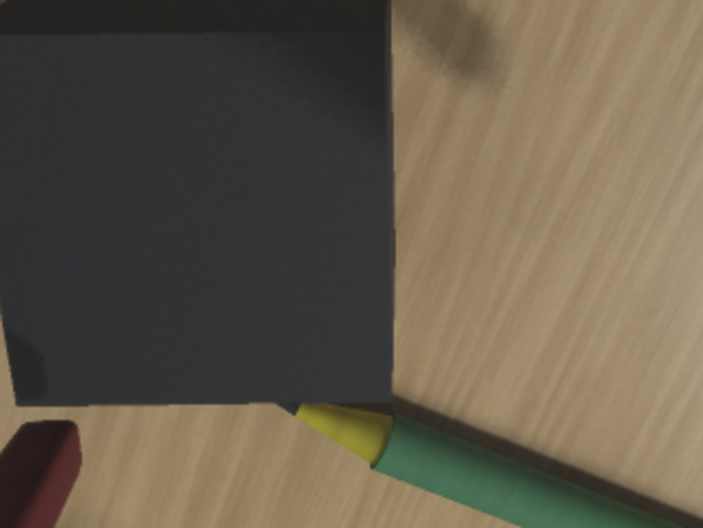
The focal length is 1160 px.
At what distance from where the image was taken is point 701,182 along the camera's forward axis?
0.18 metres

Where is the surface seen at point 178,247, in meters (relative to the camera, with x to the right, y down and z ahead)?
(-0.020, -0.002, 0.138)

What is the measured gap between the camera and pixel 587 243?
18.6 centimetres

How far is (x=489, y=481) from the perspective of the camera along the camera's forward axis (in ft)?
0.64

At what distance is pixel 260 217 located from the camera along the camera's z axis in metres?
0.14

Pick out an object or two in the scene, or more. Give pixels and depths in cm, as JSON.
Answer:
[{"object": "cube", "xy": [191, 180], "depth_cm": 13.4}, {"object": "pen", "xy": [578, 516], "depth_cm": 19.7}]

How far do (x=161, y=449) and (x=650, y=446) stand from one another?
85mm

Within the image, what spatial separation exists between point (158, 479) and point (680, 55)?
0.11 m

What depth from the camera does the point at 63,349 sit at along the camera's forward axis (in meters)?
0.14

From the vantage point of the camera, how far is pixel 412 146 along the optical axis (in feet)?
0.59

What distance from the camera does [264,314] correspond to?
0.14 meters

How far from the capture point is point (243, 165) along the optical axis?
0.13 m

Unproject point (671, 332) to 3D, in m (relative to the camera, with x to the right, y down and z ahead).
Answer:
(0.054, 0.011, 0.192)
